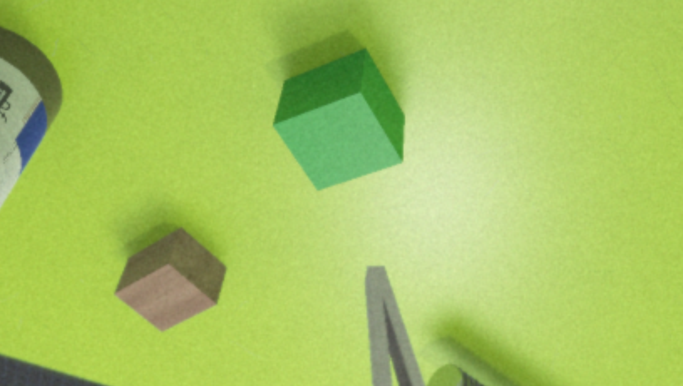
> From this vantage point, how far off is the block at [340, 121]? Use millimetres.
approx. 243 millimetres
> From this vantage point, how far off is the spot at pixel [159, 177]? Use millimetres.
approx. 300 millimetres
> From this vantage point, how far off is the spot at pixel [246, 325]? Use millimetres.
approx. 352 millimetres
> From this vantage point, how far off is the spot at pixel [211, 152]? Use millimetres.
approx. 289 millimetres
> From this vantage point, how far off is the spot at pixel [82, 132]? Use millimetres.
approx. 288 millimetres
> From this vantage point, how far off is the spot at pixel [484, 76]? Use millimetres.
approx. 257 millimetres
